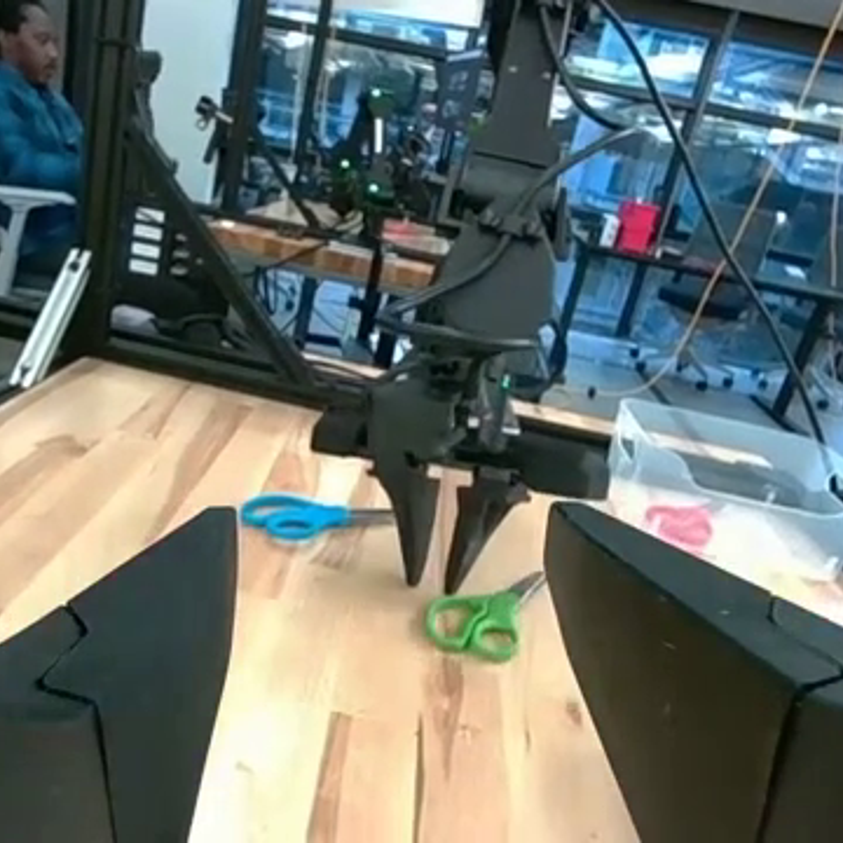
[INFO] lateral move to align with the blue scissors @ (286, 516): 49 mm left.
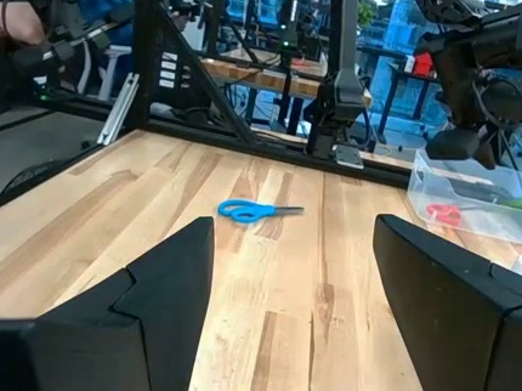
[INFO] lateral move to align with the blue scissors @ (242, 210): 45 mm left.
